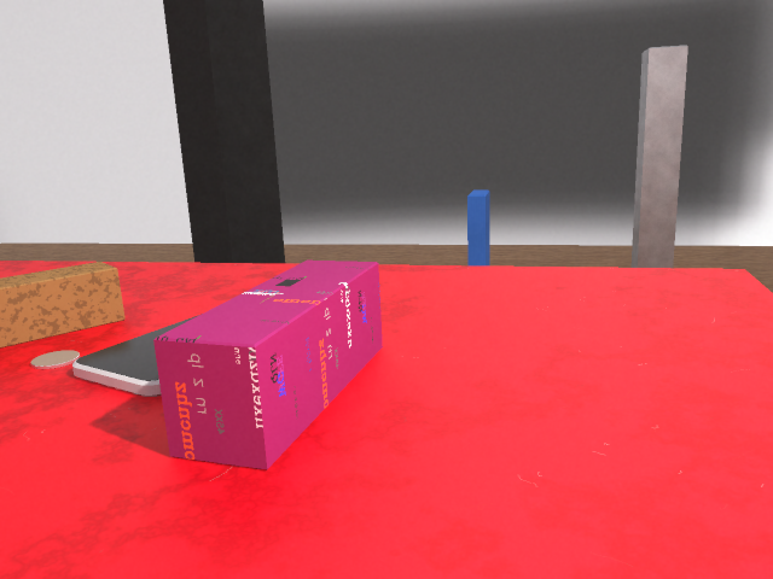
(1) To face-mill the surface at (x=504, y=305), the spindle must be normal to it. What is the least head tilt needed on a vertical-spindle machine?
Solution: 0 deg
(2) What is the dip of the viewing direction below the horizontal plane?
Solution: 15 deg
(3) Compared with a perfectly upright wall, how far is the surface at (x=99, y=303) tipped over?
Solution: 0 deg
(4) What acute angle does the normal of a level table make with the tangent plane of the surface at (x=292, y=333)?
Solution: 0 deg
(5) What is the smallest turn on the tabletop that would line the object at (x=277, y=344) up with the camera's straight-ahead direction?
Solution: 19 deg
